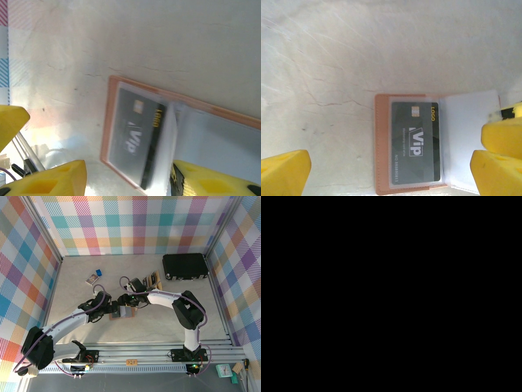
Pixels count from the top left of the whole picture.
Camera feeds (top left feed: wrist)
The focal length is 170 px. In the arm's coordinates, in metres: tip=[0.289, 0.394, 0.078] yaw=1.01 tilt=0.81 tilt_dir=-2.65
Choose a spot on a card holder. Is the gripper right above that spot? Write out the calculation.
Card holder: pixel (107, 130)
Going straight down, the gripper lands at: (179, 141)
Gap right in the picture: about -0.089 m
Gap up in the picture: about -0.004 m
Picture right, in the arm's axes = (cos(yaw), sin(yaw)) = (cos(1.01), sin(1.01)) = (0.532, 0.847)
Picture up, in the arm's axes = (-sin(yaw), cos(yaw)) = (-0.847, 0.532)
Move = gap right * picture right + gap up * picture up = -0.089 * (0.532, 0.847) + (-0.004) * (-0.847, 0.532) = (-0.044, -0.078) m
New position = tip + move = (0.289, 0.394) + (-0.044, -0.078) = (0.245, 0.316) m
Distance to move = sqrt((-0.044)^2 + (-0.078)^2) = 0.090 m
Lined up (within 0.02 m)? 0.090 >= 0.02, so no
